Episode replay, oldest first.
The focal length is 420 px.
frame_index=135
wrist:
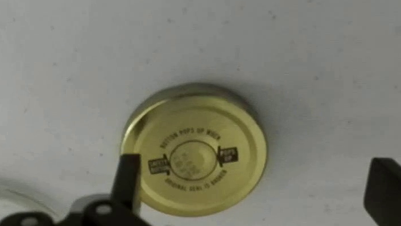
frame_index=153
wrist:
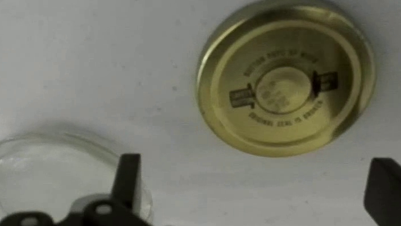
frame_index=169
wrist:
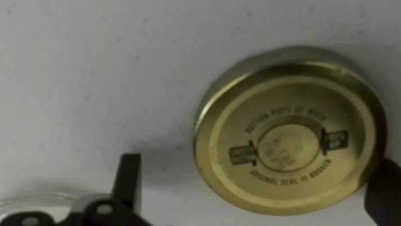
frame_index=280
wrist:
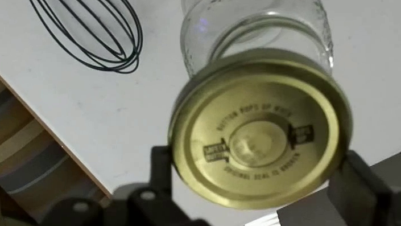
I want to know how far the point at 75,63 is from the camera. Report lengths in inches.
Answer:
14.8 in
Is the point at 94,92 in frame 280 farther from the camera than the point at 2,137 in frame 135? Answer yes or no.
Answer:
yes
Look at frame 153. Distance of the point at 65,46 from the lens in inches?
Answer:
6.3 in
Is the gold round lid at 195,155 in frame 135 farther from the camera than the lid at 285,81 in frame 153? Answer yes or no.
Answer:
yes
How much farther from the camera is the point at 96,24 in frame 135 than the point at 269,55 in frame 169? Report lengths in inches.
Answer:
1.1 in
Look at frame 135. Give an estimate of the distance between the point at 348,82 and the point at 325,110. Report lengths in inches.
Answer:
0.6 in
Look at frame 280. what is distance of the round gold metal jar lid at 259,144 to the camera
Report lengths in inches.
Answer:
6.0 in
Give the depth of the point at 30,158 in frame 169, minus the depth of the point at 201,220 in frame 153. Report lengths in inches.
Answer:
-2.1 in
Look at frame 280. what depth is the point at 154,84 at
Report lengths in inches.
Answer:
15.4 in
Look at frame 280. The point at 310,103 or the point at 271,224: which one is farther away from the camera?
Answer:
the point at 271,224
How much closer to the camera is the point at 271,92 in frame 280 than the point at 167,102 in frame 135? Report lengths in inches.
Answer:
1.1 in
